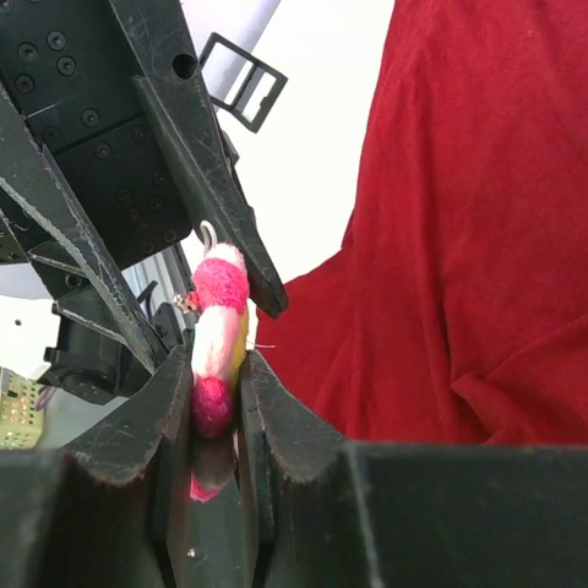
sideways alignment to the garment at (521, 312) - 6.4 inches right
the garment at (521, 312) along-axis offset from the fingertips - 3.7 inches
